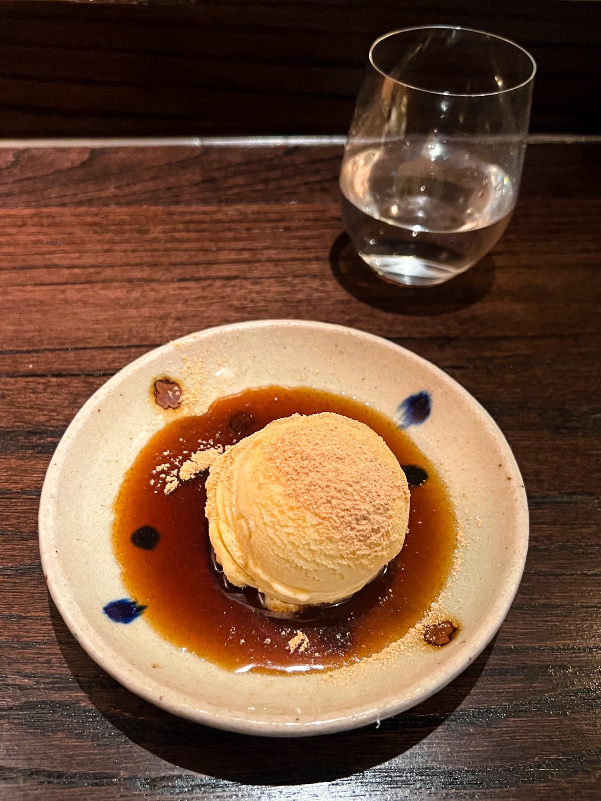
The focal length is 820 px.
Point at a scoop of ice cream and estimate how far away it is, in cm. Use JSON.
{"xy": [307, 508], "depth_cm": 24.5}
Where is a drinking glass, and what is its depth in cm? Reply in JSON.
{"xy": [436, 149], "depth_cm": 35.0}
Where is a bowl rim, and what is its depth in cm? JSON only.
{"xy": [218, 711], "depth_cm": 21.2}
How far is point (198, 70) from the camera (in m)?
0.403
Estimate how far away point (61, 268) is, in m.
0.355
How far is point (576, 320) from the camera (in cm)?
35.8
